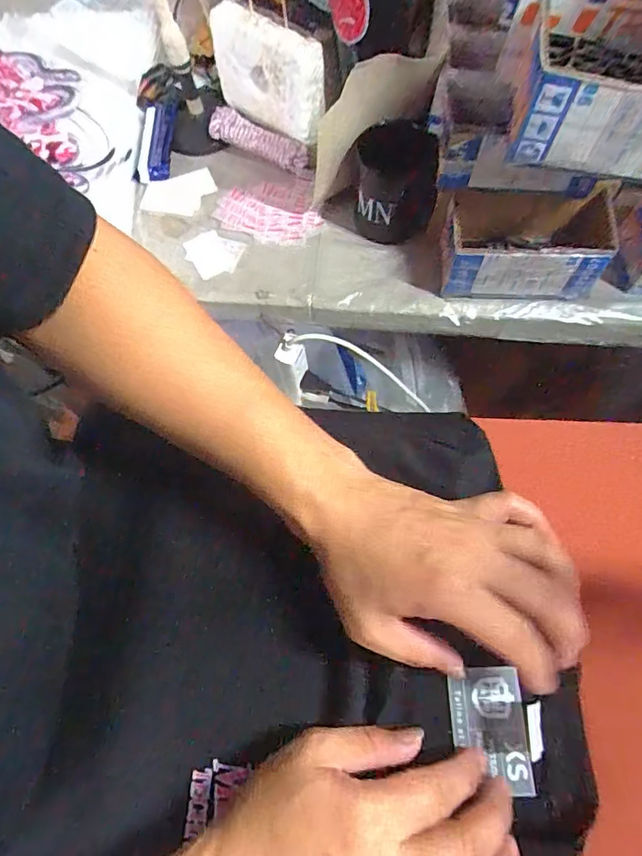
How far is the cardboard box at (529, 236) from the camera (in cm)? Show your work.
Edges: (440, 243), (618, 243)
Real span ≈ 18.7 cm
Span in the image = 618 − 440 = 178 px
Focal length ≈ 500 px
Depth = focal length × real span ÷ span in the image = 500 × 18.7 ÷ 178 = 52.5 cm
